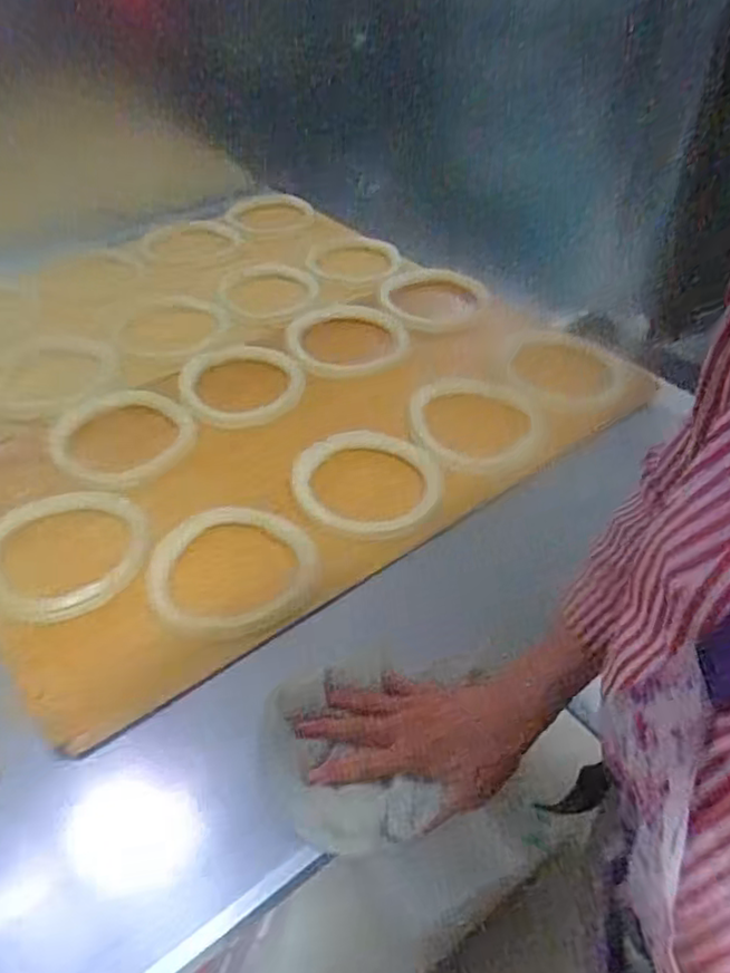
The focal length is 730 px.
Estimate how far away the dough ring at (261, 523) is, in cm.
70.2
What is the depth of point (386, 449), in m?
0.79
